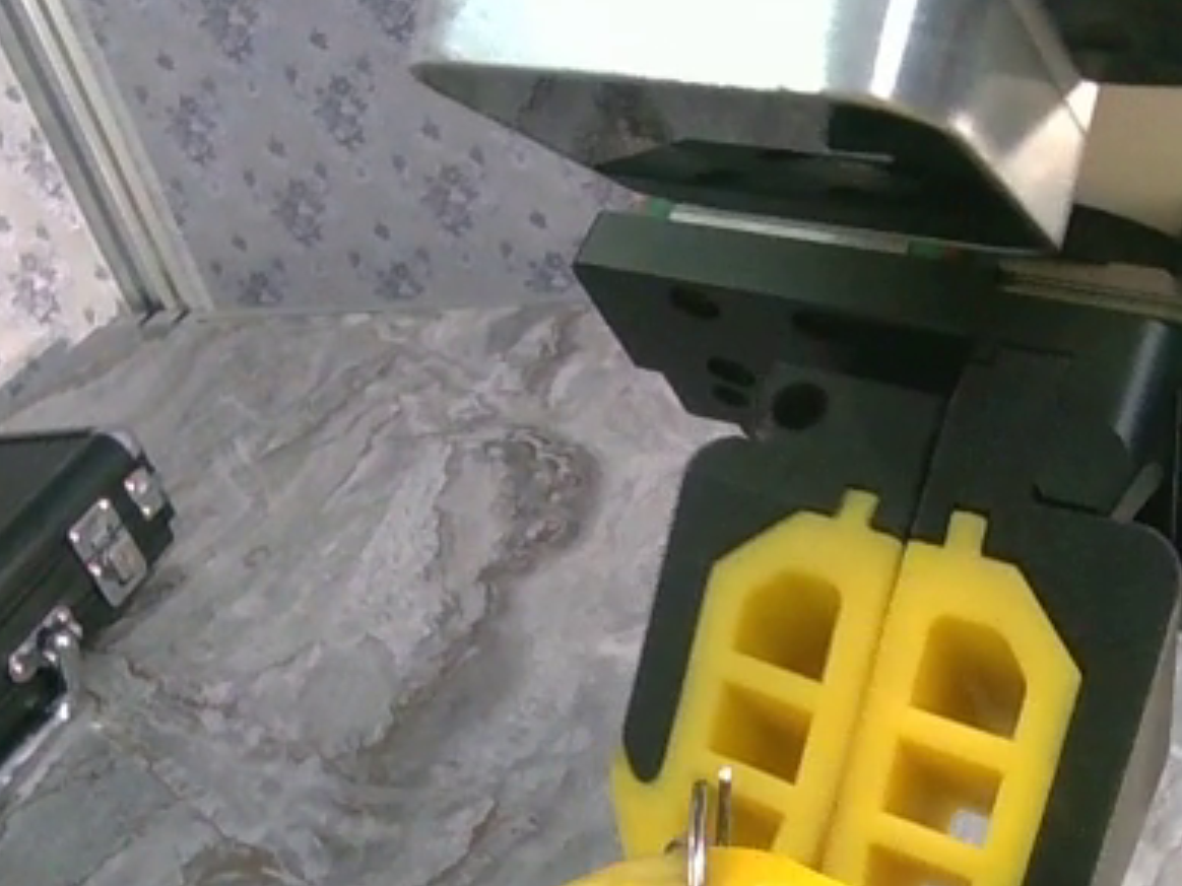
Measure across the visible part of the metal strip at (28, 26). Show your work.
Real span: about 5.0 cm
Edges: (1, 40), (72, 5)
Span in the image = sqrt((72 - 1)^2 + (40 - 5)^2) = 79 px
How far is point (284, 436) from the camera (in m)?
0.627
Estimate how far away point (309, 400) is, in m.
0.654
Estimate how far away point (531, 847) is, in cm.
38.0
